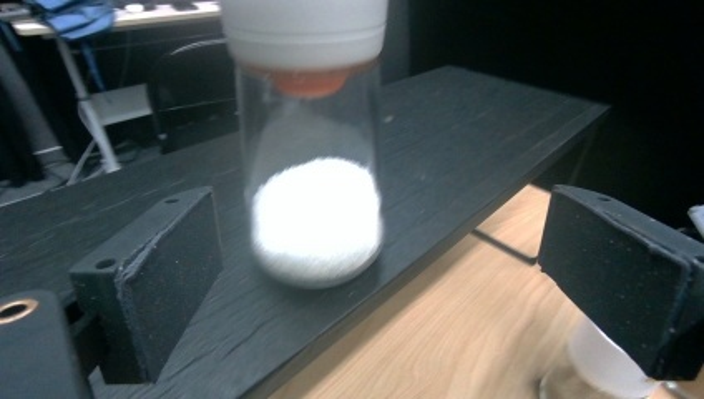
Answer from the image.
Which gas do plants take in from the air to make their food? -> Carbon dioxide
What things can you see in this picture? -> Gripper fingers, clear containers, white contents, black shelf, wooden surface, blue item
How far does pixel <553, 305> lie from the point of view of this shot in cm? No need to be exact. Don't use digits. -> forty centimetres
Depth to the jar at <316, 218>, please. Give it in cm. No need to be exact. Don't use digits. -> thirteen centimetres
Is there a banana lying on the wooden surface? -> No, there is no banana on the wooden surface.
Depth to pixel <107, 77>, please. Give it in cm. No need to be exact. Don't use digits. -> one hundred sixty-eight centimetres
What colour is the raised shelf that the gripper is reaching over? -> Black
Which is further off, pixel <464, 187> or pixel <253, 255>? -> pixel <464, 187>
